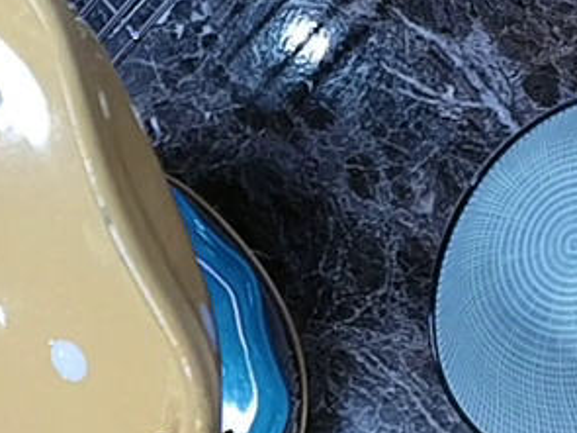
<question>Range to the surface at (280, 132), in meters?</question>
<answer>0.298m</answer>
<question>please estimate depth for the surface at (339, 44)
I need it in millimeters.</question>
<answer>289mm</answer>
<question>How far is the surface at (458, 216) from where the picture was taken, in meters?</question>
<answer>0.171m</answer>
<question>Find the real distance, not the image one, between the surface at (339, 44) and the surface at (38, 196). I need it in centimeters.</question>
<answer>21.1cm</answer>
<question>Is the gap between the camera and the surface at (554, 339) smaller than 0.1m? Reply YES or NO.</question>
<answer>NO</answer>
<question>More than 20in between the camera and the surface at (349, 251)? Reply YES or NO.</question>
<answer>NO</answer>
